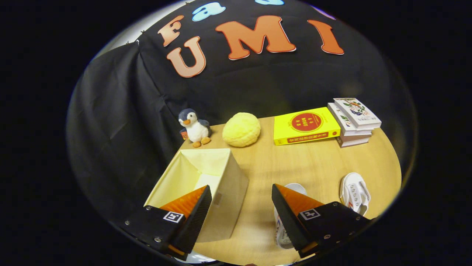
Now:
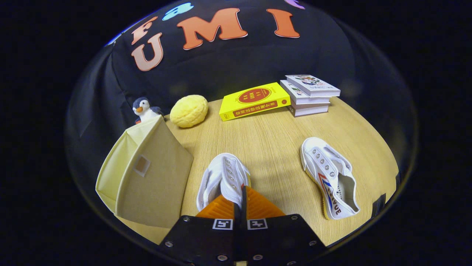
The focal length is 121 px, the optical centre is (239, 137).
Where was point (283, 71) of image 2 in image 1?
[330, 91]
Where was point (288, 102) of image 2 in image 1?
[338, 134]
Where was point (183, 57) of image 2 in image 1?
[228, 67]
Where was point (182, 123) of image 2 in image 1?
[235, 143]
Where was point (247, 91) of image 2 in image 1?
[299, 115]
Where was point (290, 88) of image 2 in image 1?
[339, 115]
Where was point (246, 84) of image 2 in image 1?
[294, 101]
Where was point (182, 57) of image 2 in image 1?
[227, 67]
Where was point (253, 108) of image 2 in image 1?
[306, 137]
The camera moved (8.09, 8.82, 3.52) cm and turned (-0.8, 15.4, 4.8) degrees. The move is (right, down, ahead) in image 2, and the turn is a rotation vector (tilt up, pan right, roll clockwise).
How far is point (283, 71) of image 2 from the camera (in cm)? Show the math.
Match in image 1: (330, 91)
Lens distortion: too large to triangulate
Depth by eye ≈ 55.2 cm
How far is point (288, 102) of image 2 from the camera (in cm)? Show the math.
Match in image 1: (338, 134)
Lens distortion: too large to triangulate
Depth by eye ≈ 39.2 cm
